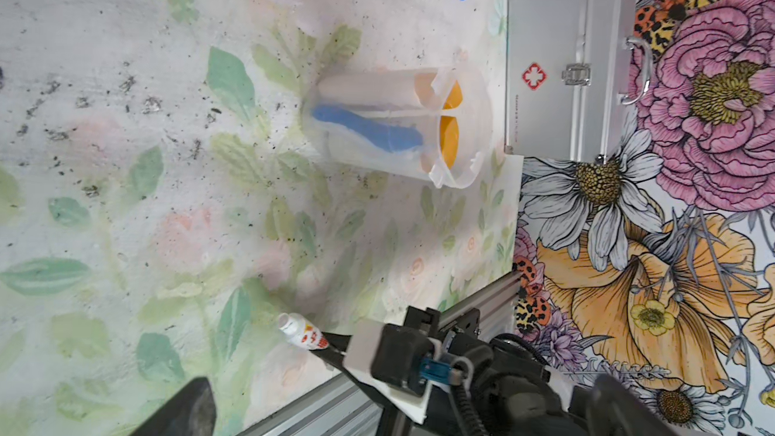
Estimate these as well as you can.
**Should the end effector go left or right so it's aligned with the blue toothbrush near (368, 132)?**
left

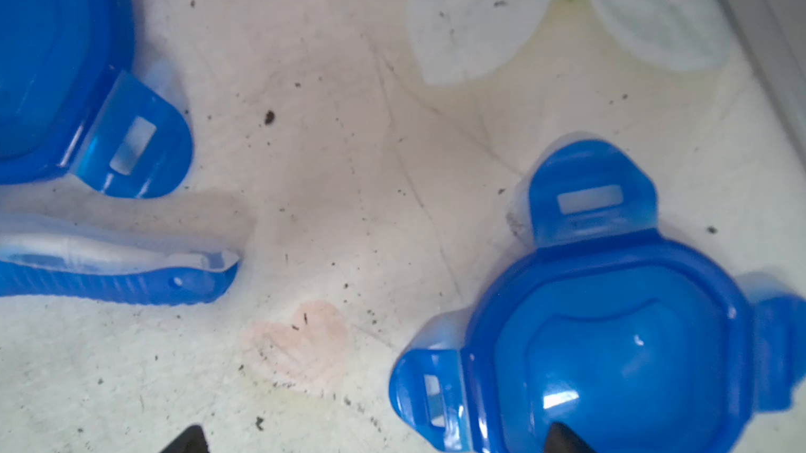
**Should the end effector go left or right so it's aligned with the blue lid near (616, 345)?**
right

